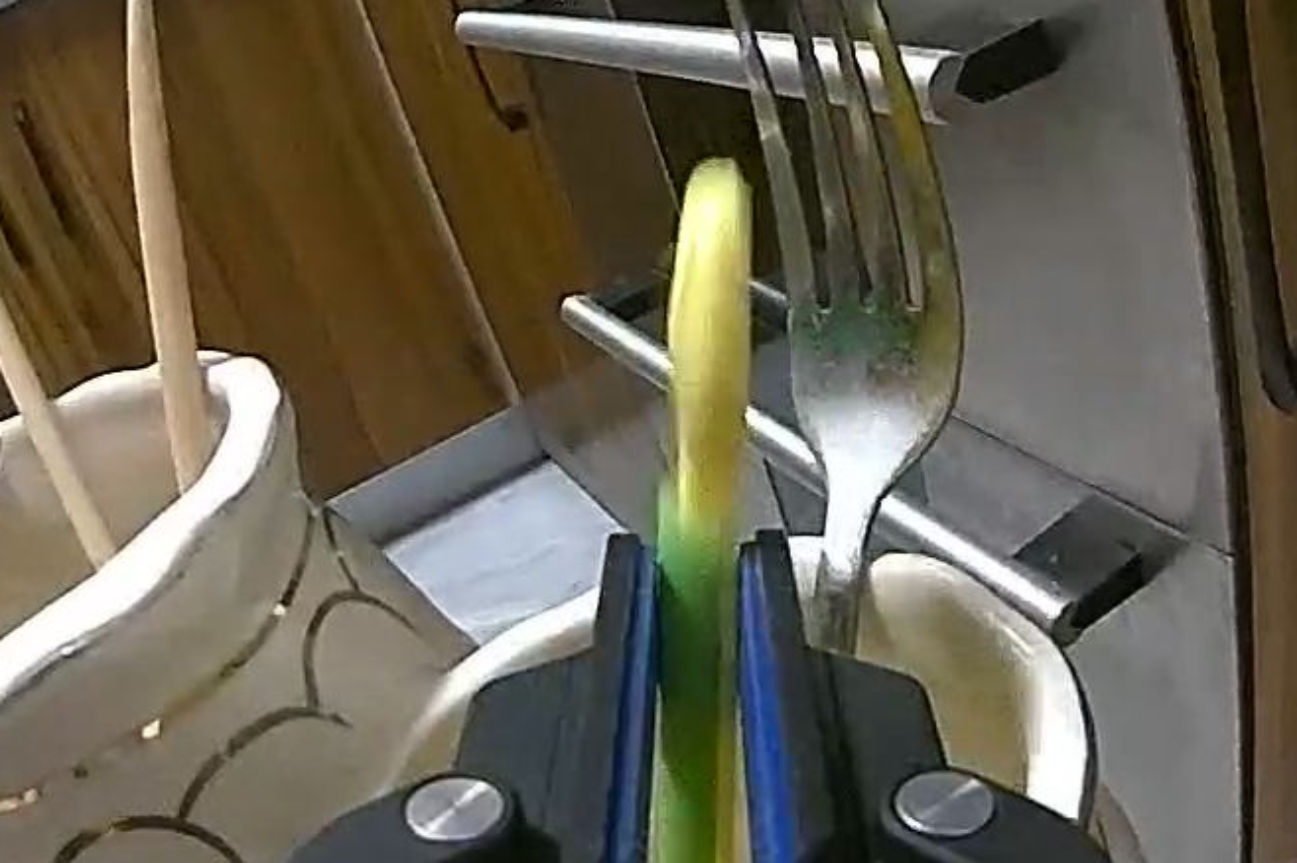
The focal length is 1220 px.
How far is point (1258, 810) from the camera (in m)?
0.420
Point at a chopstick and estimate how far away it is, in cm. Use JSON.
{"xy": [4, 328], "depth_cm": 16.7}
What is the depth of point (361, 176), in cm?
126.5
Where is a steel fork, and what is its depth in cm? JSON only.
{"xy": [880, 282], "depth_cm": 14.1}
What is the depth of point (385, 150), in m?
1.271
